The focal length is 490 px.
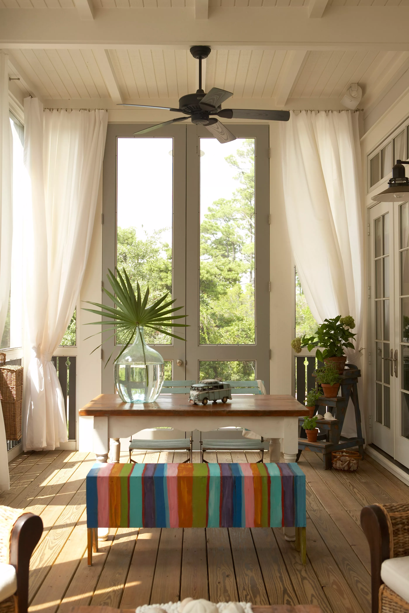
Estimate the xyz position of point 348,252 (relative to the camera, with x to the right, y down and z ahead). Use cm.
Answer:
(142, -53, 477)

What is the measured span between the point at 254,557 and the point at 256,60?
155 inches

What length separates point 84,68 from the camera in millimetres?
4391

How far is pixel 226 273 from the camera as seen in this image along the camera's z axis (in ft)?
16.3

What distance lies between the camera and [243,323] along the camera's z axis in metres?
4.97

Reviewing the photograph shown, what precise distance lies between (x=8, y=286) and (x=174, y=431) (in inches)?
82.1

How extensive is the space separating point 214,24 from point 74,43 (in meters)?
1.07

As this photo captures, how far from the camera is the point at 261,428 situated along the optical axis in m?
2.85

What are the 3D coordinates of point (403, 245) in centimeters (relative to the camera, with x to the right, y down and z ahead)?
(167, -51, 407)

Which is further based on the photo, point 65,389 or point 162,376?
point 65,389

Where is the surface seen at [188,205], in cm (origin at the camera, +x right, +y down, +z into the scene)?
(-16, -103, 497)

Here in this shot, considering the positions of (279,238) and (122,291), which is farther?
(279,238)

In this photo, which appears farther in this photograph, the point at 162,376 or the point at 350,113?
the point at 350,113

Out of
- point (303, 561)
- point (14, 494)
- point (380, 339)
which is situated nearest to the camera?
point (303, 561)

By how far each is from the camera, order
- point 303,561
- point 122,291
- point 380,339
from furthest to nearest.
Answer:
point 380,339, point 122,291, point 303,561

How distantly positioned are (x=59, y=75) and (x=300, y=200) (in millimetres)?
2581

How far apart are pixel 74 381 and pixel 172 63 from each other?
126 inches

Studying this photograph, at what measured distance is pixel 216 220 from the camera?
5.00 meters

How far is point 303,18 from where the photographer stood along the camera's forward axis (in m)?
3.64

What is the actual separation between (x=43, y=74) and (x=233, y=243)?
2.39 m

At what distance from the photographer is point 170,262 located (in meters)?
4.99

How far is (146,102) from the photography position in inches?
199

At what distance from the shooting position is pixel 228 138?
11.9ft
